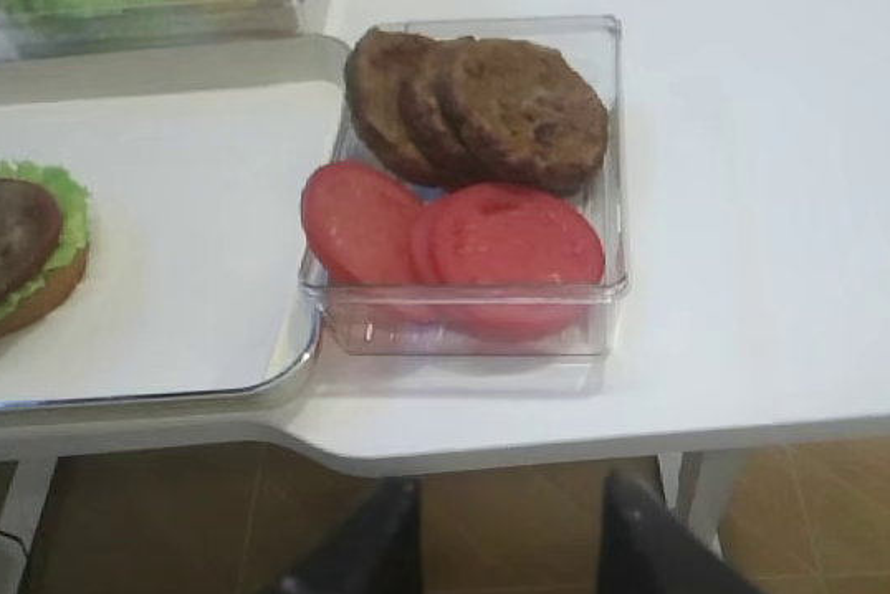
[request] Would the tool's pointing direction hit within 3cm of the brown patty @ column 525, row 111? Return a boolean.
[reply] False
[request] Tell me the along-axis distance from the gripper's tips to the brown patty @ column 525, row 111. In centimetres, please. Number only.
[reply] 30.6
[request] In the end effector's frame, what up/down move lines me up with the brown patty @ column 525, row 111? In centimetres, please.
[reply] up 4.1
